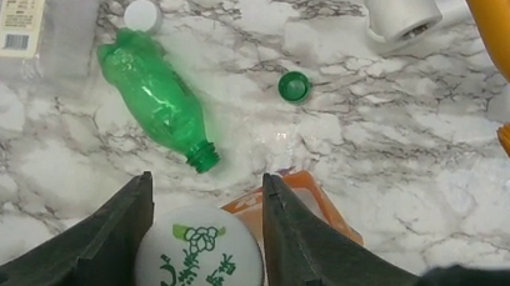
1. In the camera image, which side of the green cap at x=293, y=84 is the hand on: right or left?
left
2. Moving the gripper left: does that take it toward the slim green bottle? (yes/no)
yes
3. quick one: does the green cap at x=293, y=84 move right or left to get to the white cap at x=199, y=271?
left
